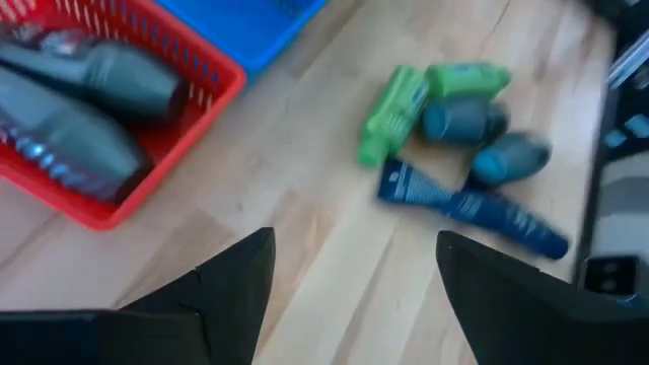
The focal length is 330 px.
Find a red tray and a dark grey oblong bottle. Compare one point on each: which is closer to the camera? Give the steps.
Red tray: at (132, 20), depth ≈ 19.2 cm
Dark grey oblong bottle: at (64, 136), depth ≈ 15.8 cm
Compare the depths: 15.8 < 19.2
Closer: dark grey oblong bottle
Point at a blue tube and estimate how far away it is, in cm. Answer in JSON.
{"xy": [490, 212], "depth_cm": 26.3}
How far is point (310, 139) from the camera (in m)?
0.261
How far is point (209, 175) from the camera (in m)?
0.223
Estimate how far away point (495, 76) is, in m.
0.329
